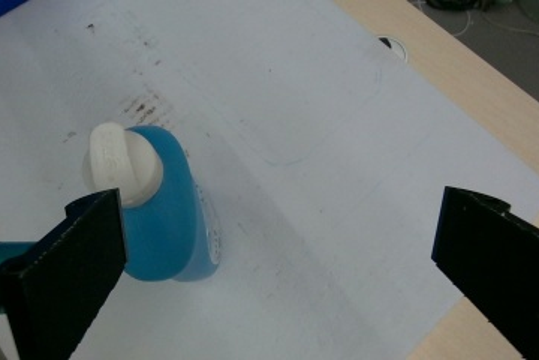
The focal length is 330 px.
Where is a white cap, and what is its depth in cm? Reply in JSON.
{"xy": [122, 164], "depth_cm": 13.3}
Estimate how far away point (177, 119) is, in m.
0.357
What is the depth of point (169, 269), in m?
0.164
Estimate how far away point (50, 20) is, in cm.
40.0
